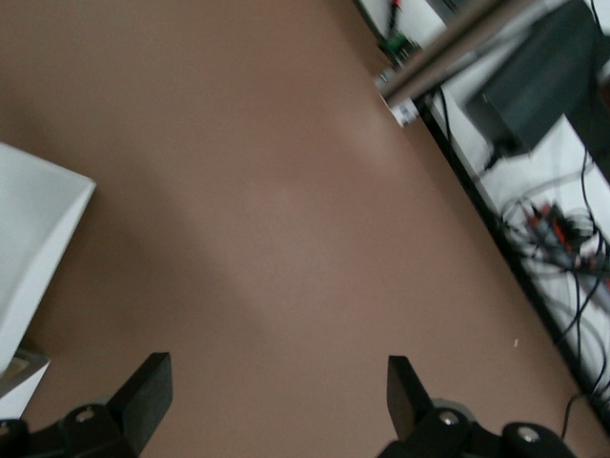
Give me the range from the camera to the spot at (346, 408). Report lengths in mm.
532

how far away is the spot at (533, 298) from the camera in this shot
Report lengths in mm.
604

How far away from the viewer does the spot at (69, 216) sit? Report lengths in mm.
385

How far is the spot at (281, 431) from me, looking through this camera? Report lengths in mm.
511

Compute the depth of the spot at (331, 65) in camera coordinates. Report lengths in mm.
528

Could you estimate how far the spot at (379, 53) is from the camera? Report lengths in mm.
545

Looking at this photo, what's the depth of the spot at (396, 93)? Report lengths in mm.
510

The spot at (281, 431) and the spot at (396, 93): distance? Report lengths in mm.
497

